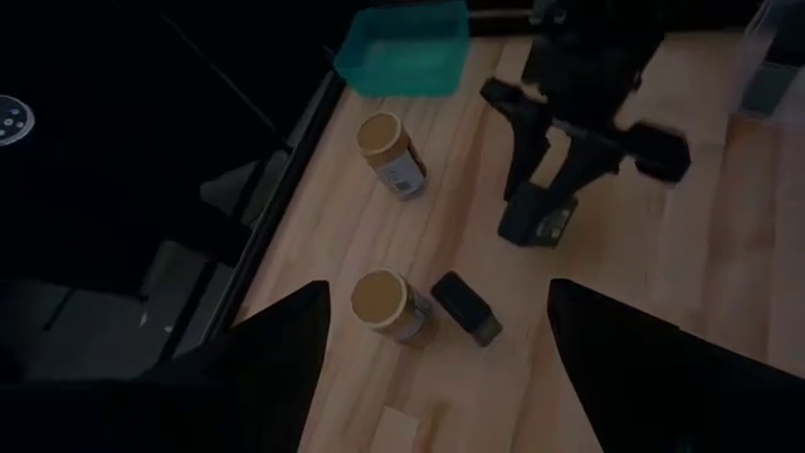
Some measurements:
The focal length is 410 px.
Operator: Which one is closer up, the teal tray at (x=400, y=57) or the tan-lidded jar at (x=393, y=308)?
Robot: the tan-lidded jar
